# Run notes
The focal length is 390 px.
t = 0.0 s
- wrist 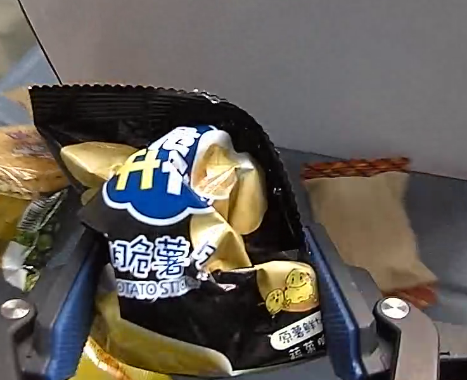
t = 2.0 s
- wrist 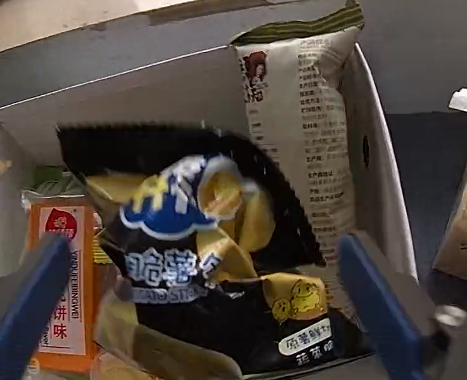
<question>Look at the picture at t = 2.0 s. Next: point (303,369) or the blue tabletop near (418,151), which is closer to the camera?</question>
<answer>Point (303,369).</answer>
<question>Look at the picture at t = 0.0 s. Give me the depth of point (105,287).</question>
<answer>3.8 inches.</answer>
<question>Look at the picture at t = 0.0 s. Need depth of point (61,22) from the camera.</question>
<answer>7.7 inches.</answer>
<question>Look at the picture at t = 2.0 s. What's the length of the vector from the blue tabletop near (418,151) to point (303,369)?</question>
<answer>8.1 inches.</answer>
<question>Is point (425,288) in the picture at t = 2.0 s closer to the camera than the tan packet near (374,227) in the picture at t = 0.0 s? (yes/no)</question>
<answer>No.</answer>
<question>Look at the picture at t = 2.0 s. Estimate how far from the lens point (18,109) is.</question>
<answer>10.6 inches.</answer>
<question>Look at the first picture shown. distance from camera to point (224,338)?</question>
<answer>3.6 inches.</answer>
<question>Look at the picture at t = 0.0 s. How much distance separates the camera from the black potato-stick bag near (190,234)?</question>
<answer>3.7 inches.</answer>
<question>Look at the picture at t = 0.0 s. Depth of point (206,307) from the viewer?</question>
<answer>3.6 inches.</answer>
